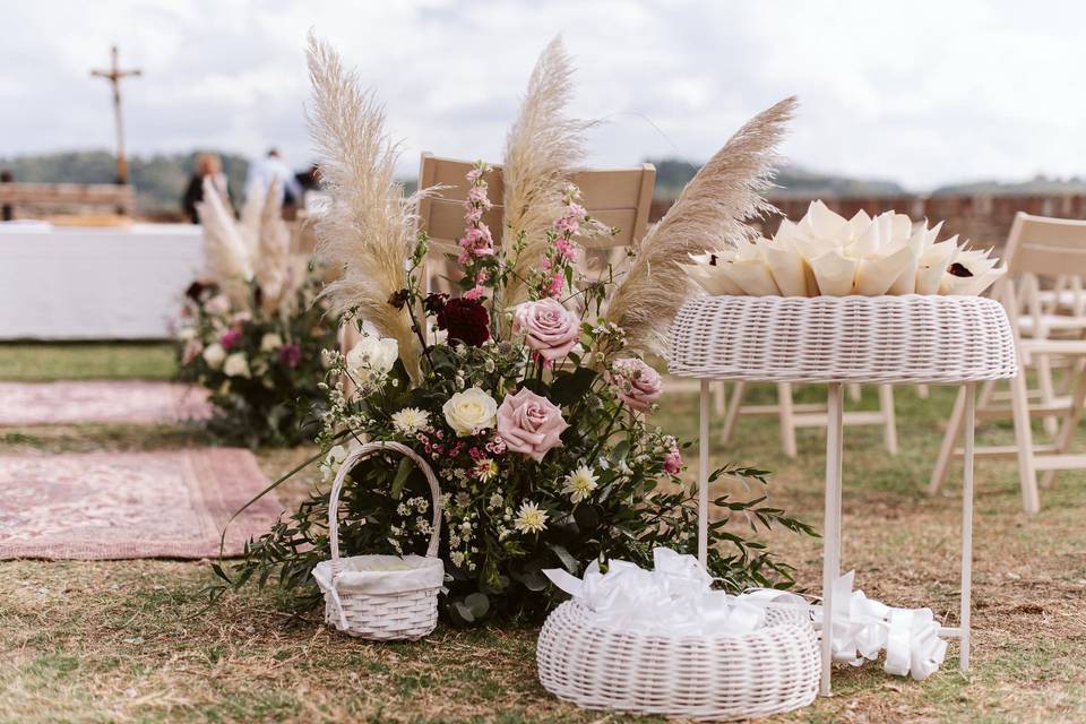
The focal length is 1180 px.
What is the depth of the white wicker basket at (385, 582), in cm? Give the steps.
Edges: (398, 442), (367, 639)
Real size ≈ 37.1 cm
Apparent size = √((398 - 367)² + (639 - 442)²) = 199 px
Depth = focal length × real size / apparent size = 1180 × 37.1 / 199 = 220.0 cm
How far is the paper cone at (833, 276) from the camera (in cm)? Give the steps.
Edges: (809, 265), (857, 265)
Real size ≈ 7.6 cm
Apparent size = 857 - 809 = 48 px
Depth = focal length × real size / apparent size = 1180 × 7.6 / 48 = 186.8 cm
